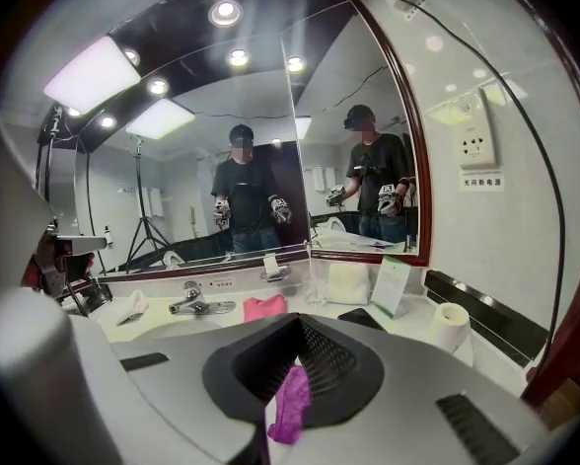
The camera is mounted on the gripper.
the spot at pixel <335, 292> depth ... 16.7 inches
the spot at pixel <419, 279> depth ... 13.0 inches
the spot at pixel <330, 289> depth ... 17.1 inches
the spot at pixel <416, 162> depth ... 11.2 inches
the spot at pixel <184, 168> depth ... 59.1 inches
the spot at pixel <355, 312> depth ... 13.4 inches
